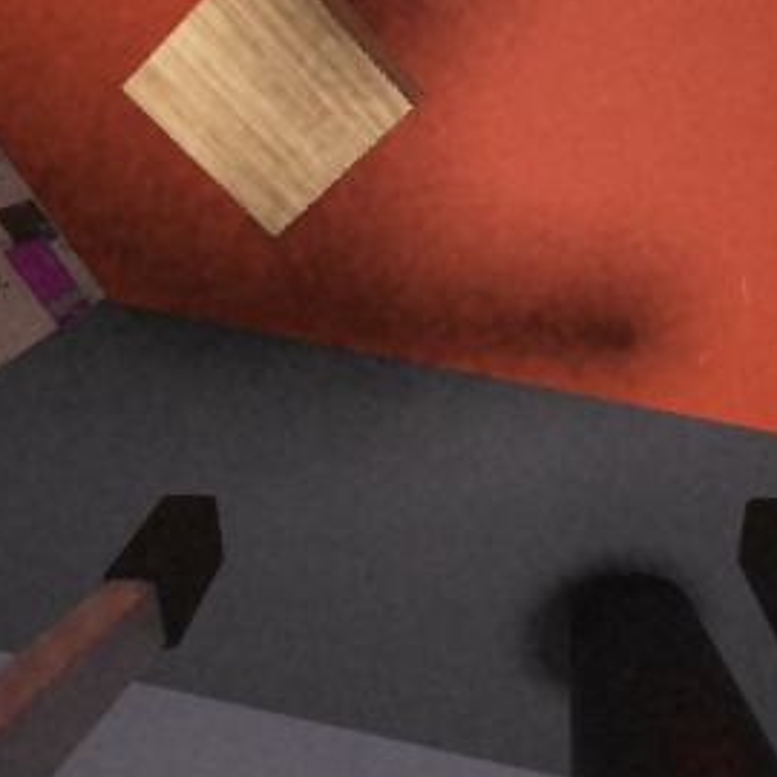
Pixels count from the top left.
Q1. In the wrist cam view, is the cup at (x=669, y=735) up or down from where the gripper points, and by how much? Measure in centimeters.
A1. 8cm down.

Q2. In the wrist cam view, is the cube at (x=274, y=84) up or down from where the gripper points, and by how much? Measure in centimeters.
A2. 8cm up.

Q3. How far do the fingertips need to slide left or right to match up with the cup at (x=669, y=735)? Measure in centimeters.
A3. I'd say 5cm to the right.

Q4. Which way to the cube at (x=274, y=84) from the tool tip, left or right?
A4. Going by the photo, left.

